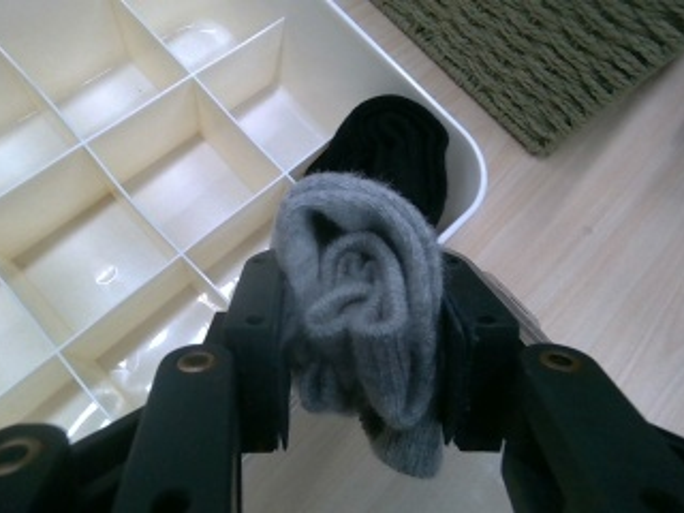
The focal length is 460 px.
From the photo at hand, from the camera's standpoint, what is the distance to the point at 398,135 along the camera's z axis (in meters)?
0.195

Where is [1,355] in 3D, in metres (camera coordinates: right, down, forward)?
(-0.152, 0.044, 0.194)

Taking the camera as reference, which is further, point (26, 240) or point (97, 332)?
point (26, 240)

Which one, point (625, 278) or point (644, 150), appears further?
point (644, 150)

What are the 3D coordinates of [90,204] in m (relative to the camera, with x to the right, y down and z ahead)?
(-0.125, -0.026, 0.220)

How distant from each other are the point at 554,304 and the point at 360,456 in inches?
5.54

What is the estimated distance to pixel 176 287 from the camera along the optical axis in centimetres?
21.0

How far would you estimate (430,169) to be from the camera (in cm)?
19.3

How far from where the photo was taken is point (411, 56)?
0.981ft

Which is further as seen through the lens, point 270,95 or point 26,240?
point 270,95

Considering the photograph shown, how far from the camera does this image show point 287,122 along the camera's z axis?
0.262 meters

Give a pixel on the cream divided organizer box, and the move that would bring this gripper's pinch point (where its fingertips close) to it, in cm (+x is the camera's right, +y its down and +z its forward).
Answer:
[16, 214], offset (-14.0, -2.4, 7.1)

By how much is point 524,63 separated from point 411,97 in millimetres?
101

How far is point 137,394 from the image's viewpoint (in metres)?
0.205

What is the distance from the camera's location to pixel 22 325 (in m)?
0.199

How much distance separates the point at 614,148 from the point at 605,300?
106 millimetres

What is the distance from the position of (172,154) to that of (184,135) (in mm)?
12

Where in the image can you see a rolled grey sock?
(364, 289)

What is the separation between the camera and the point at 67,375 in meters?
0.190

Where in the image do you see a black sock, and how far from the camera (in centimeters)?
(385, 146), 19.6 centimeters
